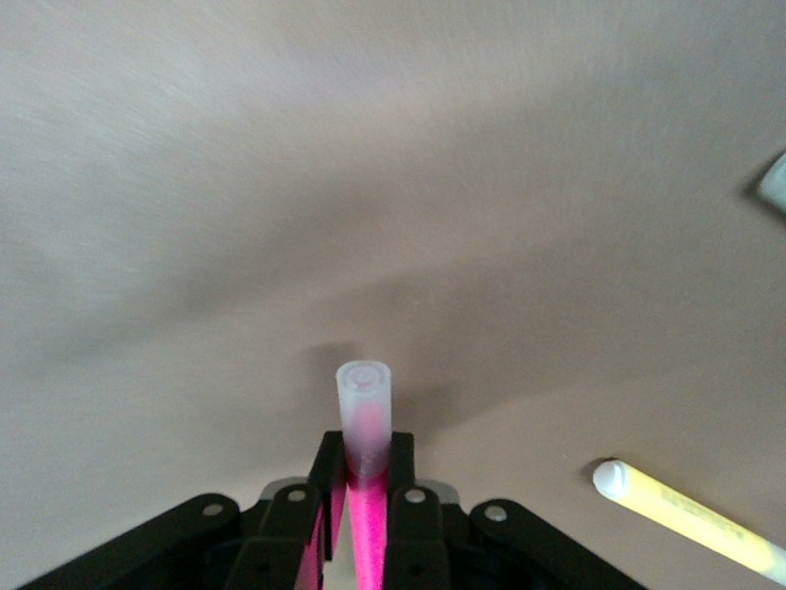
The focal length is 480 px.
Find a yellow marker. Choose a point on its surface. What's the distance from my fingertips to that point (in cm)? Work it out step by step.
Where the fingertips would meet: at (366, 480), depth ≈ 16.4 cm
Yellow marker: at (623, 484), depth ≈ 18.4 cm
Forward = object depth - fingertip depth = 18.4 - 16.4 = 2.0 cm
Right of the fingertips ≈ 9.9 cm
Down from the fingertips ≈ 0.9 cm
Straight-line distance = sqrt(forward^2 + right^2 + down^2) = sqrt(2.0^2 + 9.9^2 + 0.9^2) = 10.1 cm
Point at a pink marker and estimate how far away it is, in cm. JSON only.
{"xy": [364, 380], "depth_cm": 13.5}
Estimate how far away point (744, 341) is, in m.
0.163
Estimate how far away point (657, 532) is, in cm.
21.3
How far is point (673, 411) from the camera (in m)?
0.178
